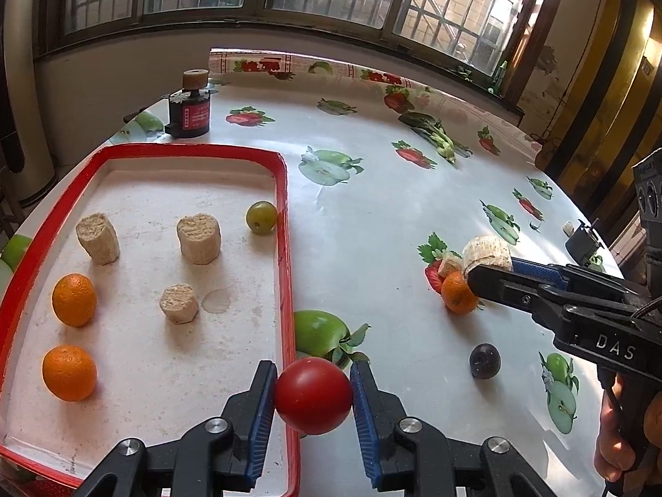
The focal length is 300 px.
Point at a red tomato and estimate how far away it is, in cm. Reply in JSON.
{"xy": [312, 397], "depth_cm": 10.1}
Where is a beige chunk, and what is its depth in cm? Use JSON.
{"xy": [95, 231], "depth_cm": 17.0}
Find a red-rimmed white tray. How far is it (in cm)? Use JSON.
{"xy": [164, 377], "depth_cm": 15.9}
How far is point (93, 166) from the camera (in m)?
0.228
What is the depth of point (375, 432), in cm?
7.6
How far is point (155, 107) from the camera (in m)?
0.335
